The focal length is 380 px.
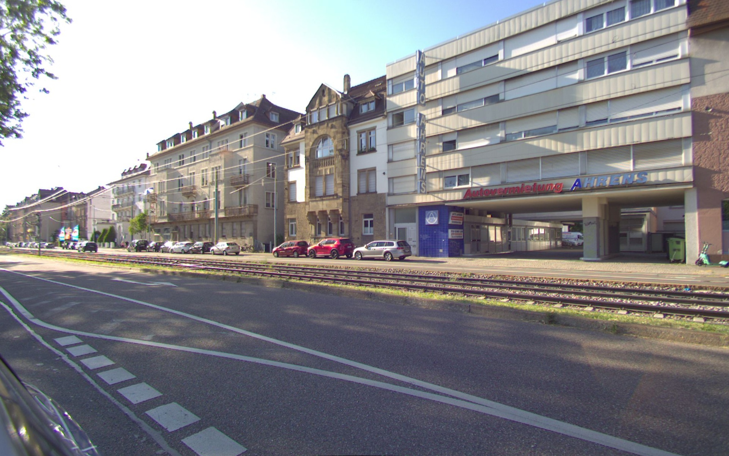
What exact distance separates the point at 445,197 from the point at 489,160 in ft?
13.4

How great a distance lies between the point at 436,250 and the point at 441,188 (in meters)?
4.59

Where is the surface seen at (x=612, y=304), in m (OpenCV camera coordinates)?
(5.77, 1.73, 8.62)

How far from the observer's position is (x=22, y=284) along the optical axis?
13.4 m

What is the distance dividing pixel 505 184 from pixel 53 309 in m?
24.5

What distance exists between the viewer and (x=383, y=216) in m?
32.6

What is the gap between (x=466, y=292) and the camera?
10927 millimetres

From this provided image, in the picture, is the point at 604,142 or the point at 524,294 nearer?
the point at 524,294

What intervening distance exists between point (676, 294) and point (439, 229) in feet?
62.9

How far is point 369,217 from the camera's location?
37959mm

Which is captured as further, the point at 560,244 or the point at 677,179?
the point at 560,244

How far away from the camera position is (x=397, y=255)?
85.8ft

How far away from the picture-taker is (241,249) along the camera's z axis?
4724 centimetres

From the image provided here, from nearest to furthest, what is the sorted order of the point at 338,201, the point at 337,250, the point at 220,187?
1. the point at 337,250
2. the point at 338,201
3. the point at 220,187

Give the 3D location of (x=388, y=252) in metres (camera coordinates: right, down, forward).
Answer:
(2.06, 1.78, 26.62)

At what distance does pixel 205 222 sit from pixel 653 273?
5034 centimetres

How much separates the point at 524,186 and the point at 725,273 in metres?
10.9

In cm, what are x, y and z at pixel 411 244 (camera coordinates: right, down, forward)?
(426, 139, 3091)

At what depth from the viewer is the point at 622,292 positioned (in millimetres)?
10841

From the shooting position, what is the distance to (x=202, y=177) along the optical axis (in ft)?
178

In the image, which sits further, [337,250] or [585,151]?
[337,250]

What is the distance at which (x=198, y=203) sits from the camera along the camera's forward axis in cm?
5467

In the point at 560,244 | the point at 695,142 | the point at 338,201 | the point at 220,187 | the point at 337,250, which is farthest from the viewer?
the point at 560,244
